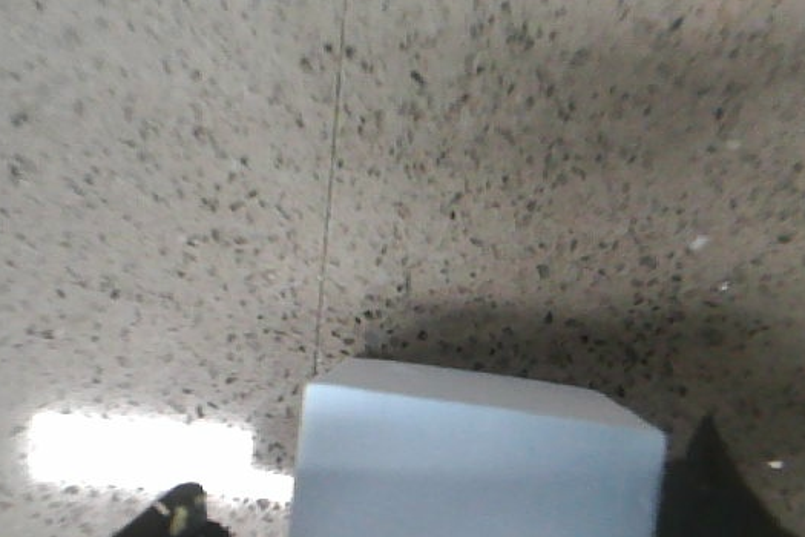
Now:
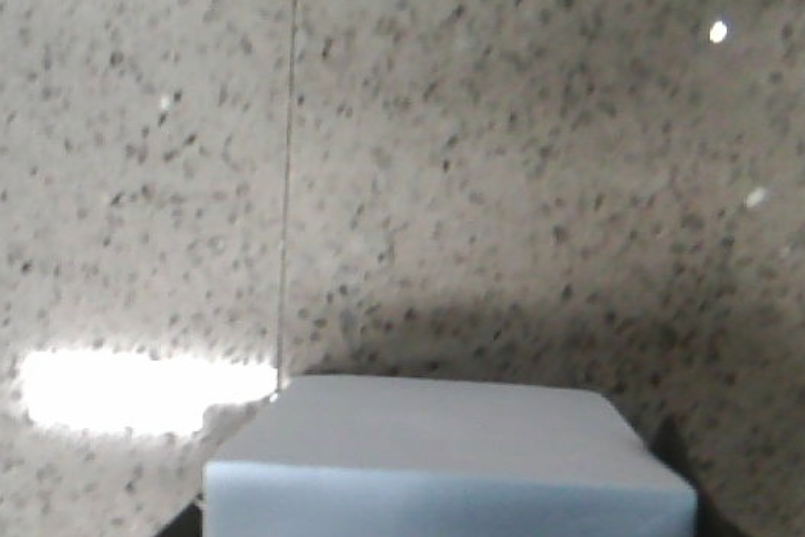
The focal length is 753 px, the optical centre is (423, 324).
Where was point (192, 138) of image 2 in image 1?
[254, 193]
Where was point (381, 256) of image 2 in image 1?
[399, 287]
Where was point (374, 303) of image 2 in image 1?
[393, 324]
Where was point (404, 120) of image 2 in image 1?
[420, 180]
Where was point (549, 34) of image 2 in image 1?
[534, 115]
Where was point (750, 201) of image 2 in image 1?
[694, 246]
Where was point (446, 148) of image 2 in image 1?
[453, 201]
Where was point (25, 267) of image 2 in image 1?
[114, 294]
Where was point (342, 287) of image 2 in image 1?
[368, 312]
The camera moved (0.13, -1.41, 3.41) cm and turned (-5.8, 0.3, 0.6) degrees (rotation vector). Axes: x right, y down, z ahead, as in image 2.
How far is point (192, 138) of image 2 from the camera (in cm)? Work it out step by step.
In image 1: (254, 193)
Lens distortion: small
With the camera's turn undone = (254, 193) rotated by (5.8, -0.3, -0.6) degrees = (244, 114)
Shift in x = 244 - 192 = 52 px
Pixels from centre = 244 - 423 = -179 px
Depth = (focal length * move right - pixels from centre * move ahead) / shift = (753 * 0.13 - (-179) * 3.41) / 52 = (97.89 - (-610.39)) / 52 = 708.28 / 52 = 13.6 cm
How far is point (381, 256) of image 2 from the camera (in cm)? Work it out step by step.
In image 1: (399, 287)
Lens distortion: small
With the camera's turn undone = (399, 287) rotated by (5.8, -0.3, -0.6) degrees = (394, 210)
Shift in y = 210 - 256 = -46 px
Pixels from centre = 210 - 324 = -114 px
Depth = (focal length * move down - pixels from centre * move ahead) / shift = (753 * (-1.41) - (-114) * 3.41) / (-46) = (-1061.73 - (-388.74)) / (-46) = -672.99 / (-46) = 14.6 cm
